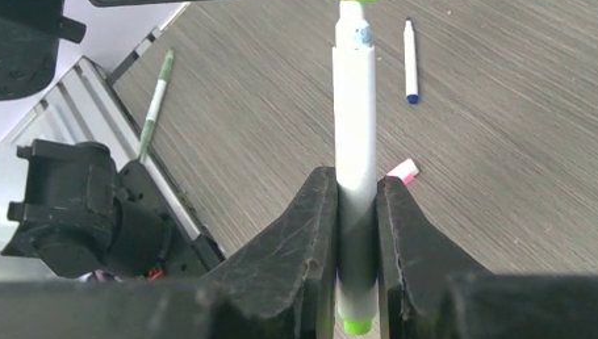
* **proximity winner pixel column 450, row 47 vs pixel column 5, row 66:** pixel column 5, row 66
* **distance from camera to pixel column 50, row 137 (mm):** 707
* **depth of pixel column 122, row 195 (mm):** 576
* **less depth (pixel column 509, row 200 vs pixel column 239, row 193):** pixel column 509, row 200
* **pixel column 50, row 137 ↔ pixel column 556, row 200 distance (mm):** 576
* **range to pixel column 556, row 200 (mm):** 373
